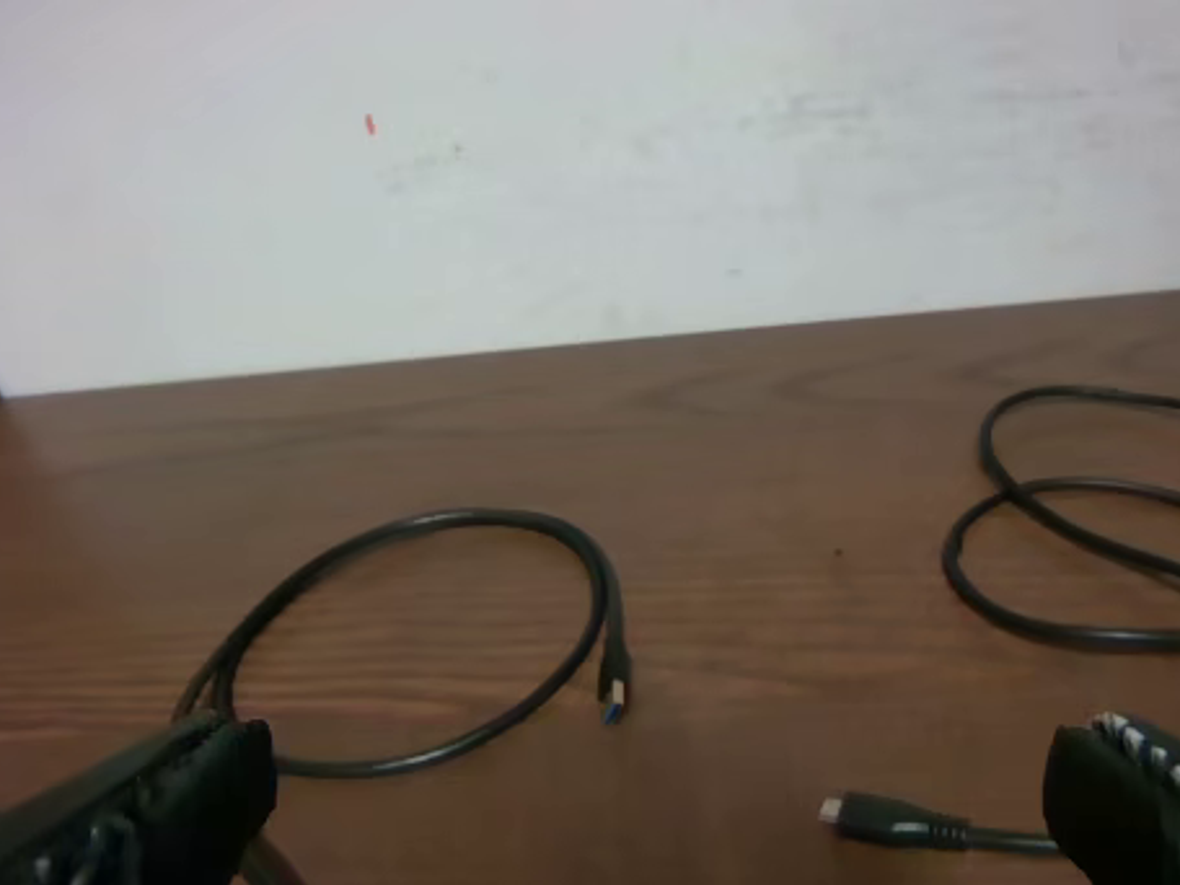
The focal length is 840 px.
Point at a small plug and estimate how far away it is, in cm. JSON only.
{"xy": [878, 819], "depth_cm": 27.0}
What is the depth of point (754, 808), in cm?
28.3
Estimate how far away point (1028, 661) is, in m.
0.324
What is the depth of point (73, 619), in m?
0.412
